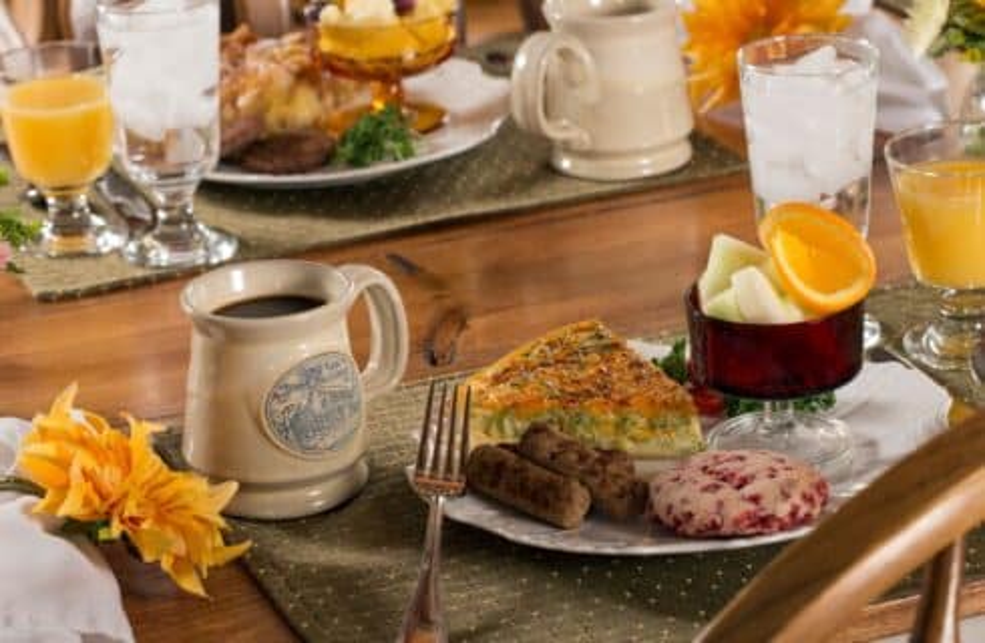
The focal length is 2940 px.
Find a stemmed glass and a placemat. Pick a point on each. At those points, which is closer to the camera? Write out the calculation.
Stemmed glass: pixel (811, 127), depth ≈ 149.9 cm
Placemat: pixel (374, 199), depth ≈ 172.9 cm
Comparison: 149.9 < 172.9
Answer: stemmed glass
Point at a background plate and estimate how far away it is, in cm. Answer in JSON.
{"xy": [443, 143], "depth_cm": 177.9}
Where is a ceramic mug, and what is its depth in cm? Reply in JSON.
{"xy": [286, 380], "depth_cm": 131.4}
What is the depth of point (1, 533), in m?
1.242
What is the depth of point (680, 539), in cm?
126.4
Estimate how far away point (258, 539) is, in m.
1.316
